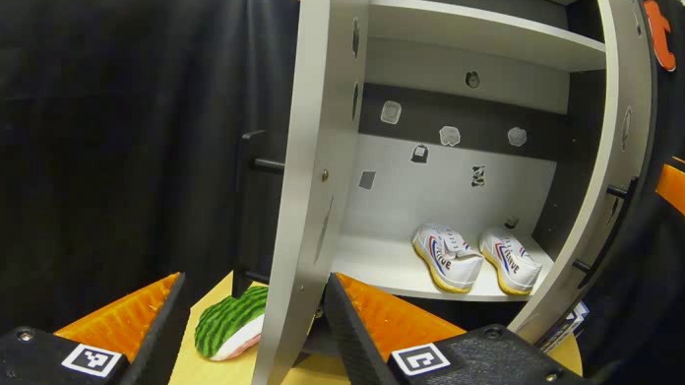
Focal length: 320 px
When the open shoe cabinet at x=474, y=29 and point x=521, y=88 are compared by distance to the camera, the closer is the open shoe cabinet at x=474, y=29.
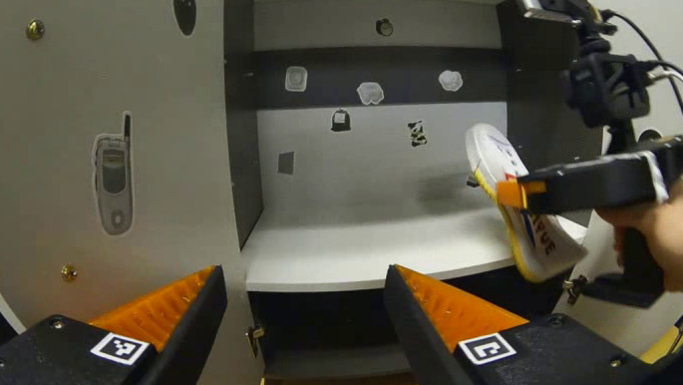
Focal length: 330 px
When point x=60, y=144 and point x=144, y=218 are compared by distance to the camera, the closer is point x=60, y=144.
